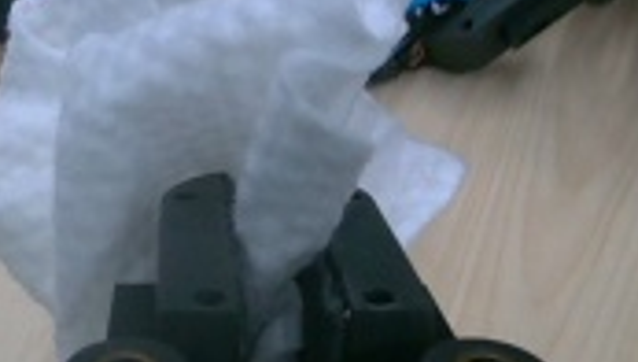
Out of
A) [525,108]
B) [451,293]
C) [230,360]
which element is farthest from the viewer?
[525,108]

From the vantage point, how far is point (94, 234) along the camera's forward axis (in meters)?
0.093

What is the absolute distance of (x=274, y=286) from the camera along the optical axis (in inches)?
3.67

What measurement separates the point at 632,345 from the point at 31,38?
16.8 centimetres

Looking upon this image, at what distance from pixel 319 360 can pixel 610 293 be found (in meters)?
0.152

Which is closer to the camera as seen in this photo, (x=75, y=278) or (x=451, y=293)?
(x=75, y=278)

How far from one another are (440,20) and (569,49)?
62mm

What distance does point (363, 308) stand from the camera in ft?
0.248

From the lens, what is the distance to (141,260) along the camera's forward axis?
0.095m

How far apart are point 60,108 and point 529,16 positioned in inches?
6.67

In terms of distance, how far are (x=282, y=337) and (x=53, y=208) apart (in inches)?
1.20

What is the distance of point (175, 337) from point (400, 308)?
0.021m

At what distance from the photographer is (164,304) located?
0.072 meters

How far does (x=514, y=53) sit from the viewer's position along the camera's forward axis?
264 millimetres

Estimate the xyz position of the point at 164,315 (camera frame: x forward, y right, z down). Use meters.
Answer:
(0.071, -0.014, 0.012)

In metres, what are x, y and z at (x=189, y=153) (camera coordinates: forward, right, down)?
(0.095, -0.016, -0.003)

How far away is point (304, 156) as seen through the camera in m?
0.087

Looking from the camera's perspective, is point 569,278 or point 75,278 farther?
point 569,278

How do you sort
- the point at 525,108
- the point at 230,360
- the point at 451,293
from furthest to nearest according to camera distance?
the point at 525,108 → the point at 451,293 → the point at 230,360

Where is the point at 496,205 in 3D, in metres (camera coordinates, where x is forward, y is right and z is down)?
(0.223, 0.046, 0.006)

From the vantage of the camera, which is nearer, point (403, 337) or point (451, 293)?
point (403, 337)

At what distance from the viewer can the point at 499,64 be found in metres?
0.259

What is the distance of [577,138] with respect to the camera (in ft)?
0.819
